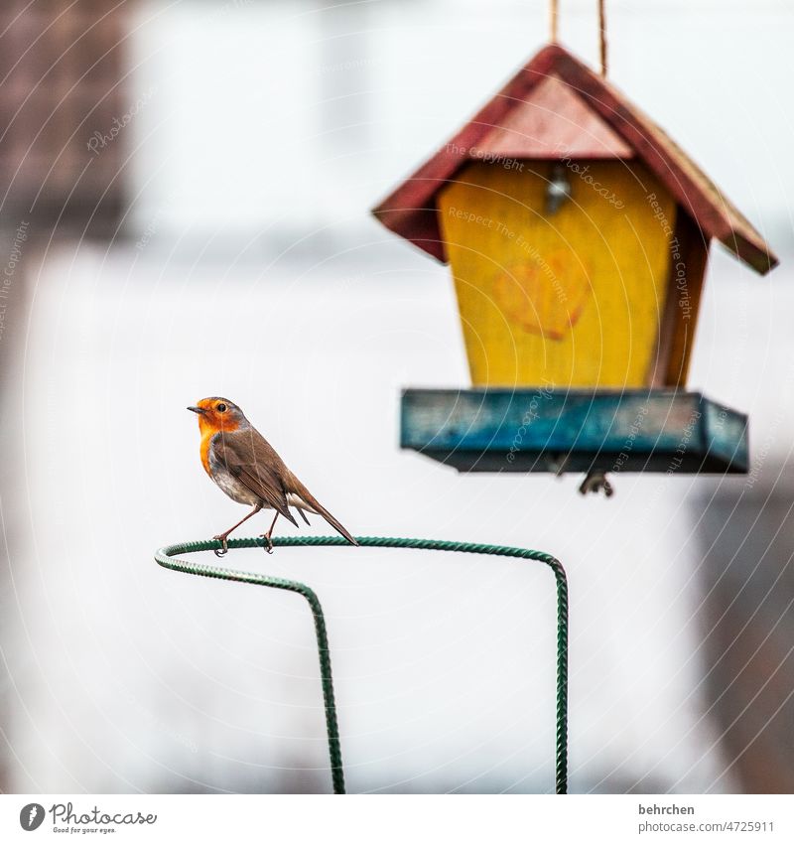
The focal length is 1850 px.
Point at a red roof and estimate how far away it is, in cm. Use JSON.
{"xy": [569, 130], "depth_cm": 126.9}
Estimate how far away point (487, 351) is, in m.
1.266
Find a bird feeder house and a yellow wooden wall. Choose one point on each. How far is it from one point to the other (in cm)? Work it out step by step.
Bird feeder house: at (570, 279), depth ≈ 126.2 cm
Yellow wooden wall: at (558, 272), depth ≈ 126.3 cm
Gap in the image plane ≈ 0.9 cm
Depth gap = 126.3 - 126.2 = 0.1 cm
Straight-line distance = √(gap in the image plane² + depth gap²) = √(0.9² + 0.1²) = 0.9 cm
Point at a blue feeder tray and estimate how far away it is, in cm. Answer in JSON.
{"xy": [576, 432], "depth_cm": 118.0}
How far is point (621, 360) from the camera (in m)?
1.255
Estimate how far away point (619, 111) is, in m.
1.266
